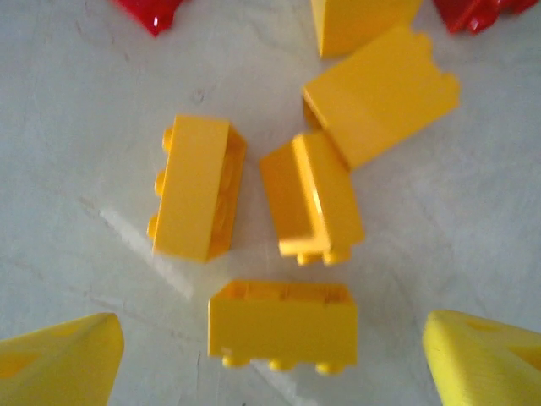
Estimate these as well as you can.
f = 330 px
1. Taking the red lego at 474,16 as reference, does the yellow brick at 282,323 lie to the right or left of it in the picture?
Left
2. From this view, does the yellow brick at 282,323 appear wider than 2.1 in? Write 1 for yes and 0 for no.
0
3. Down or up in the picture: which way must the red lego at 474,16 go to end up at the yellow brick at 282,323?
Down
